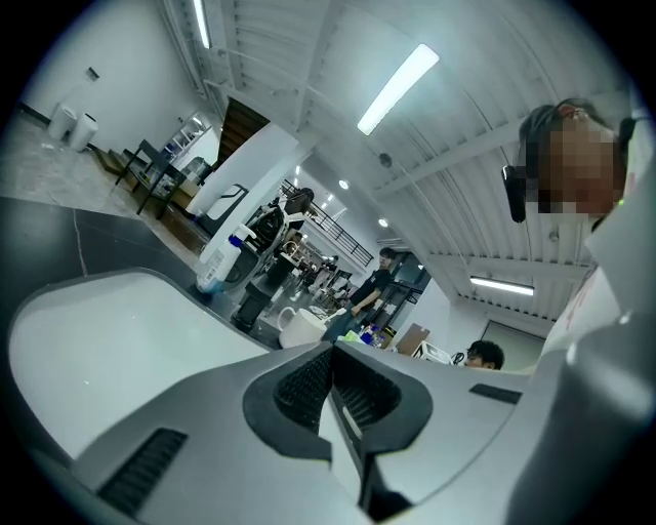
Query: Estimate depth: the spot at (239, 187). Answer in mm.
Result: around 2414 mm
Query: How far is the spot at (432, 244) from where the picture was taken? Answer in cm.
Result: around 290.8 cm
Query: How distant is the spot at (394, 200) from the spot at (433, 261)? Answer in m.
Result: around 1.714 m
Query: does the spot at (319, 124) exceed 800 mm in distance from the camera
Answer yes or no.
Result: yes
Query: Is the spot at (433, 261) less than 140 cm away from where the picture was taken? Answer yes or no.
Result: no
